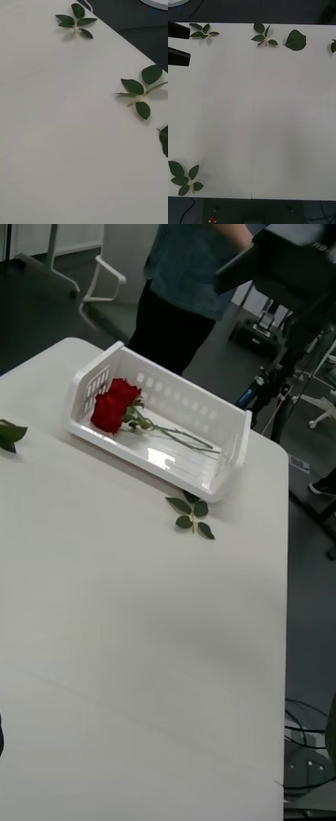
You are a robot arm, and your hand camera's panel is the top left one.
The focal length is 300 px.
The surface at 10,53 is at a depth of 0.712 m.
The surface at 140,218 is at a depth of 0.498 m.
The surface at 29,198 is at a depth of 0.515 m.
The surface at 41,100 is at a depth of 0.632 m.
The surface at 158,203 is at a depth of 0.512 m.
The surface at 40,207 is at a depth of 0.506 m.
